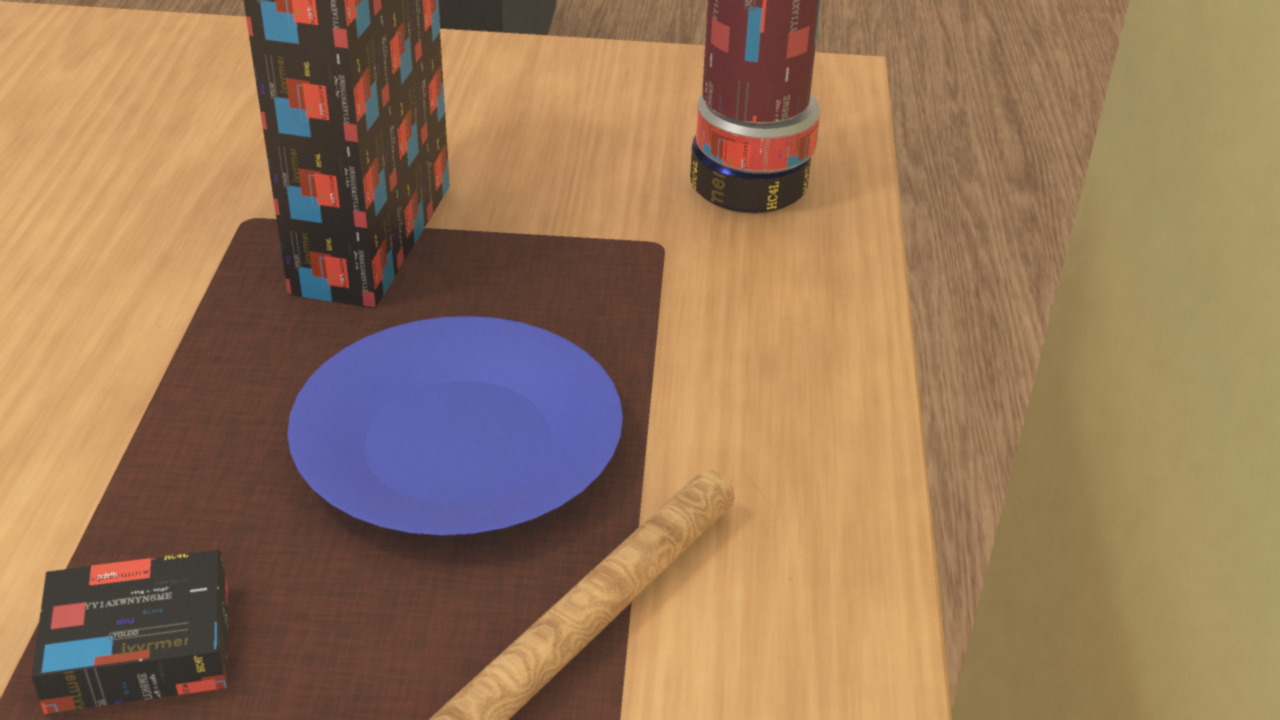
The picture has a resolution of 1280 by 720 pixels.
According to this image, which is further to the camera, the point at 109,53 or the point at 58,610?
the point at 109,53

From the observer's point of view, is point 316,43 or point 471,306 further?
point 471,306

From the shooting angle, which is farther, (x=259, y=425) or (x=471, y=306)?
(x=471, y=306)

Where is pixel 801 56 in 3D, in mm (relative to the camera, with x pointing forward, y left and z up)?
(971, -106, 199)

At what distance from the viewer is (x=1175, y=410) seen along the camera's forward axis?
3.290ft

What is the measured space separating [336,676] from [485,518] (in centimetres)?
11.4

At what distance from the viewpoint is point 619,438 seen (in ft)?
2.68

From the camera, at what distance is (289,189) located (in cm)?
89.7

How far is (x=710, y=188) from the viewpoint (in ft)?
3.40

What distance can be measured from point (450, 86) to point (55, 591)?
0.58 meters

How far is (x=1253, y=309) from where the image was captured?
0.87m

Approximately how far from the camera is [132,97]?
1.15 metres

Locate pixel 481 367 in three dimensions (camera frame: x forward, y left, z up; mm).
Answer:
(886, 95, -4)

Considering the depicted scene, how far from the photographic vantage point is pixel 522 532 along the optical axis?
0.79 m

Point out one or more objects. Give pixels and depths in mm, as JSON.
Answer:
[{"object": "plate", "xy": [455, 425], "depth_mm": 850}]

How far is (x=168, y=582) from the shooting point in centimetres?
71.8

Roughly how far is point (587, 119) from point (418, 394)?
349 mm

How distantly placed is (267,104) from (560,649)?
0.37 meters
